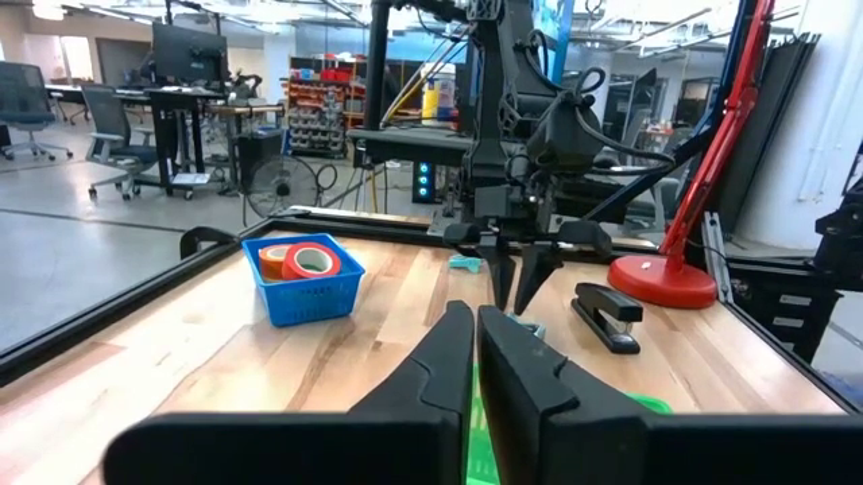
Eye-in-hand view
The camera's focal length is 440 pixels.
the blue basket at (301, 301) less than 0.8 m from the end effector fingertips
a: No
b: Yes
b
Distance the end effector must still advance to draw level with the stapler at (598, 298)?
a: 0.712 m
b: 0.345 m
b
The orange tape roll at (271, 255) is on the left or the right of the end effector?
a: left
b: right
a
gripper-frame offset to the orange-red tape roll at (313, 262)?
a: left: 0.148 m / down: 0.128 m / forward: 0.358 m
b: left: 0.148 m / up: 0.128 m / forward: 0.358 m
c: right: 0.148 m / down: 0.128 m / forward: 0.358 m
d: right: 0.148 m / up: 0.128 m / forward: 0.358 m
a
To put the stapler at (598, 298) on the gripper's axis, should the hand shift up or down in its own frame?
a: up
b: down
b
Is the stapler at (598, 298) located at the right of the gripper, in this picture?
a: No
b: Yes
b
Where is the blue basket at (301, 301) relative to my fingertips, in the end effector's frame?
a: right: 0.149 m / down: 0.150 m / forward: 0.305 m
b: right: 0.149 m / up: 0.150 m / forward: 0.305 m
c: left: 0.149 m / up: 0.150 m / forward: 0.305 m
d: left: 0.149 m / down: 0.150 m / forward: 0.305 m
d
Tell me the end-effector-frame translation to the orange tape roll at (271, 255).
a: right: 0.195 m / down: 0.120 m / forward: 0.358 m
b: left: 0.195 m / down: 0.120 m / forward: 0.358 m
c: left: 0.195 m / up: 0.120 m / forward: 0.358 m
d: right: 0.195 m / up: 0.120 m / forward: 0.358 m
b
